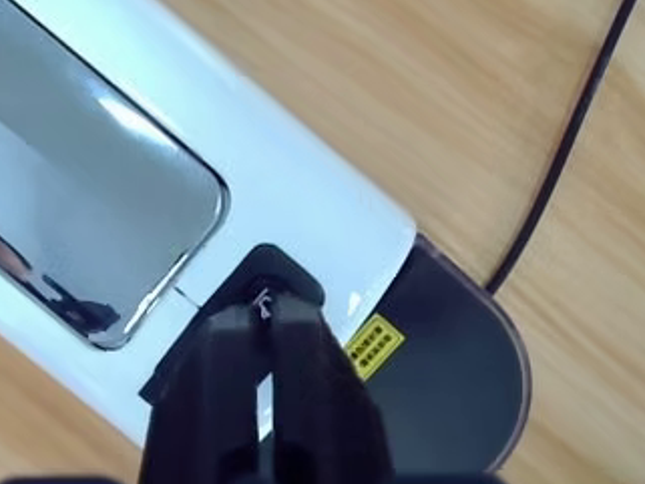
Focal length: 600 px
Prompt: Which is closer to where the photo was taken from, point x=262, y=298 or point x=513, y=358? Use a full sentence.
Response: In the depth comparison of point x=262, y=298 and point x=513, y=358, the closer one is point x=262, y=298.

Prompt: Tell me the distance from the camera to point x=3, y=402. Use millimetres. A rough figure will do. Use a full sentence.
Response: The estimated depth of point x=3, y=402 from the camera is 343 millimetres.

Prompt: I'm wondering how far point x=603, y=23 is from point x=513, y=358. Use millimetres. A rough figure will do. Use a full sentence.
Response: The actual distance between point x=513, y=358 and point x=603, y=23 is close to 250 millimetres.

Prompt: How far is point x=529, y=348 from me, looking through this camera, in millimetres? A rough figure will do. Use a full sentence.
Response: The image puts point x=529, y=348 at a depth of 361 millimetres.

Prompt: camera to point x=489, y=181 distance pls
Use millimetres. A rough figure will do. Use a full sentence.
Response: Point x=489, y=181 appears at a camera distance of 360 millimetres.

